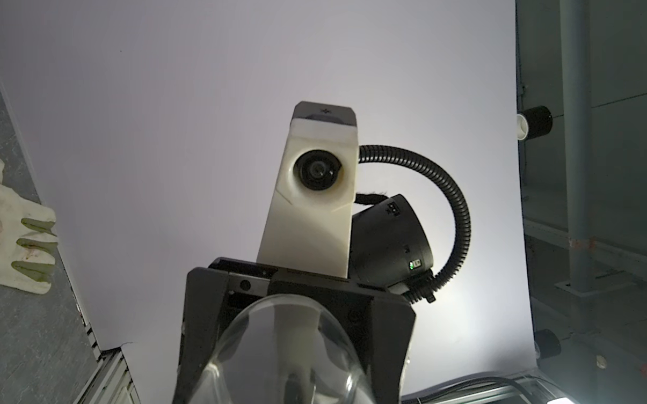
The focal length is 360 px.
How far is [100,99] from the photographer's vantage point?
2.035 ft

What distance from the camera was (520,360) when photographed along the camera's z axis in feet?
2.97

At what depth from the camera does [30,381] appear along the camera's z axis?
44.0 cm

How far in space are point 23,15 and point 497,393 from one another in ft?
3.86

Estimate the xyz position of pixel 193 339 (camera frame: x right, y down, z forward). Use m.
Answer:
(-0.048, 0.048, 0.125)

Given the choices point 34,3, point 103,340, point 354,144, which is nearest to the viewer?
point 354,144

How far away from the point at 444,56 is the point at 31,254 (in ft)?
2.58

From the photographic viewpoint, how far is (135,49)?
622 mm

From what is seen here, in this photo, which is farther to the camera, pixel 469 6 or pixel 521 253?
pixel 521 253

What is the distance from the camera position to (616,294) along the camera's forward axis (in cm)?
246.4

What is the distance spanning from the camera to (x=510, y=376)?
90.5 centimetres

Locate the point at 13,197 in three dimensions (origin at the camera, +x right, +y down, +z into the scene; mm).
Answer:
(-461, -7, 471)

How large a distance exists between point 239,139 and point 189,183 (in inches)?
5.02

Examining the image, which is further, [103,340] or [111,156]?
[103,340]

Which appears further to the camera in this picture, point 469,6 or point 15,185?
point 469,6

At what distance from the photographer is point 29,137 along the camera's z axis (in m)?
0.60

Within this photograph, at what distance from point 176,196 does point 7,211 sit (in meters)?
0.28

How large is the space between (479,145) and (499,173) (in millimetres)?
72

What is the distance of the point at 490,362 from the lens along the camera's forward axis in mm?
892

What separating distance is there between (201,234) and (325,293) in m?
0.61

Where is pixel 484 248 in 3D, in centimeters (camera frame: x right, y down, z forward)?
(33.1, 9.6, 83.1)

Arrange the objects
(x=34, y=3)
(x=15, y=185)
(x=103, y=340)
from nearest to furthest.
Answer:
(x=15, y=185) < (x=34, y=3) < (x=103, y=340)

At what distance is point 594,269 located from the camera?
2395 millimetres
